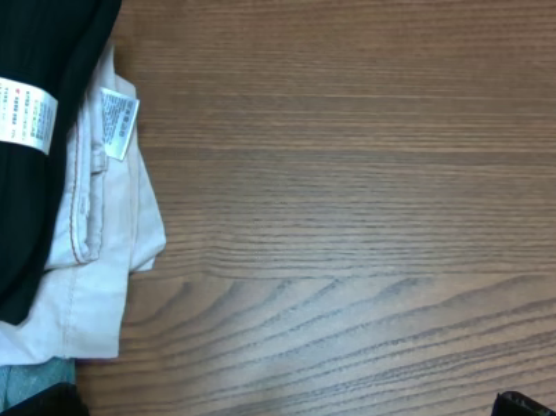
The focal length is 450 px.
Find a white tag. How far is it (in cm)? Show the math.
Position in the image: (15, 105)
Opposite edges: (10, 142), (23, 84)
Size in the image = √((23 - 10)² + (142 - 84)²) = 59 px
True size ≈ 2.5 cm
Distance = focal length × true size / size in the image = 450 × 2.5 / 59 = 19.1 cm
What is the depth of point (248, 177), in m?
0.30
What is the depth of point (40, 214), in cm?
19.7
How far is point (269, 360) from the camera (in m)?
0.27
